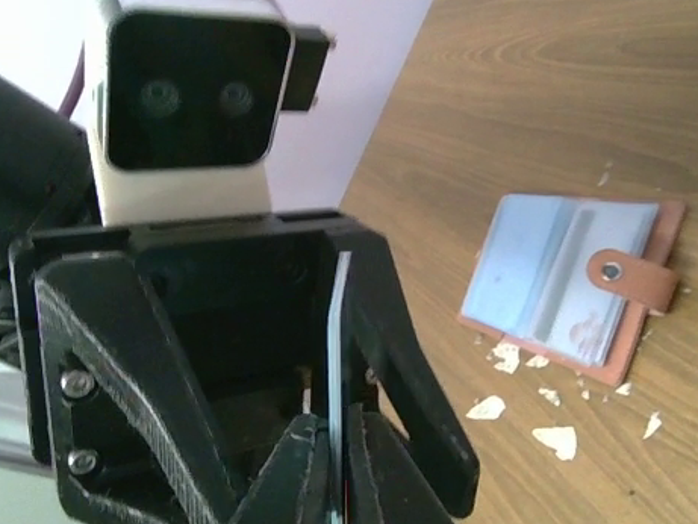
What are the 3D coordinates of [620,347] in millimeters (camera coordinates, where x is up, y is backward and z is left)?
(-45, -314, -142)

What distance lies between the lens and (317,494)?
0.228 feet

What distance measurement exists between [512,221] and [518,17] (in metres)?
0.231

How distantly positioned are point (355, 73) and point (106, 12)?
693 mm

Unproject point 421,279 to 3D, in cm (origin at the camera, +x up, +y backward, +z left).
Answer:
(-1.5, -53.2, -6.5)

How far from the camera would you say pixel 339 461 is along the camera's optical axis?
80mm

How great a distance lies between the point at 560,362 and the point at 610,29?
24.1 cm

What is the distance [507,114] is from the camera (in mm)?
499

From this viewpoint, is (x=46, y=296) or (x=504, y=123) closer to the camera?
(x=46, y=296)

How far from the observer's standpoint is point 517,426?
1.215 feet

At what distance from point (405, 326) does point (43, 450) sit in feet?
0.330

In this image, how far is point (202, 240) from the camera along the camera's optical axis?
0.152 meters

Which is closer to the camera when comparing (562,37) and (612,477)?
(612,477)

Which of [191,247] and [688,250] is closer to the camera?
[191,247]

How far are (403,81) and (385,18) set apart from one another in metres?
0.102

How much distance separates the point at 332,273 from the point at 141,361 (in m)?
0.063

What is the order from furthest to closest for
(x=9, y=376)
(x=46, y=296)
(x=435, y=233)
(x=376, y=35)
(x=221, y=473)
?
(x=376, y=35)
(x=435, y=233)
(x=9, y=376)
(x=46, y=296)
(x=221, y=473)

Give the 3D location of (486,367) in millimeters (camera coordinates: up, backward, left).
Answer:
(-72, -414, -95)

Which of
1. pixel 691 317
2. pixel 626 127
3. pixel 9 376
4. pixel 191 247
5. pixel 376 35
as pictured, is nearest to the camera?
pixel 191 247

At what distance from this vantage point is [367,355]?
0.144 meters

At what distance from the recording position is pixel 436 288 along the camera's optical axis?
19.92 inches

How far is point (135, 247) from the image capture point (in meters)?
0.145

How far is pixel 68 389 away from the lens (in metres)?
0.134
